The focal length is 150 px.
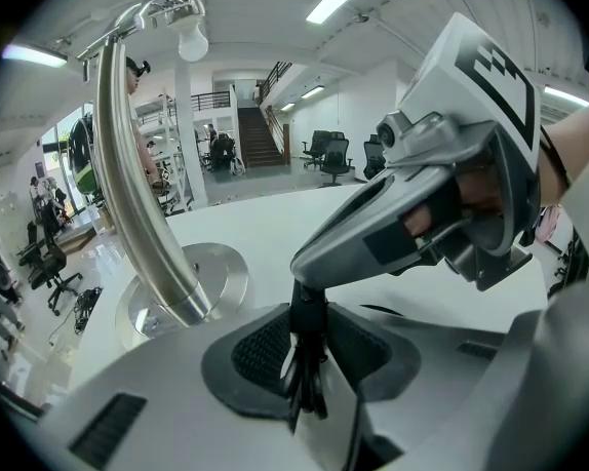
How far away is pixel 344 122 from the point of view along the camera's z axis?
3156 mm

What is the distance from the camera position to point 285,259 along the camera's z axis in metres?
0.206

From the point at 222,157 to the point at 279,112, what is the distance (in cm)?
248.5

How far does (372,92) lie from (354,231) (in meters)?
3.924

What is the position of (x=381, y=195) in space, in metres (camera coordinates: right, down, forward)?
(0.049, -0.023, 0.078)

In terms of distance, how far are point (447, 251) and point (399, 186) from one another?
7.0cm

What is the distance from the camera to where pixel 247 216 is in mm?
320

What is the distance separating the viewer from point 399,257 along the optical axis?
0.067 metres

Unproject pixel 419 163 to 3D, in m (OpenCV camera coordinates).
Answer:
(0.070, -0.041, 0.067)

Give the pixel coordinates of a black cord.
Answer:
[303, 375]

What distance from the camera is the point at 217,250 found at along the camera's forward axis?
17.2 centimetres

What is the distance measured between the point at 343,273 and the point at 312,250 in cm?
2.3

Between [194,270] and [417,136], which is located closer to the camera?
[417,136]

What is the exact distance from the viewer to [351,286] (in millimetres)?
158

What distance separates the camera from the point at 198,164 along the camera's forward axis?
90.83 inches

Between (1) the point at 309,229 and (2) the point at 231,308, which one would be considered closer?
(2) the point at 231,308

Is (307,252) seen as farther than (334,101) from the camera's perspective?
No

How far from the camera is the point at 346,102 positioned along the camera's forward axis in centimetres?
285.1
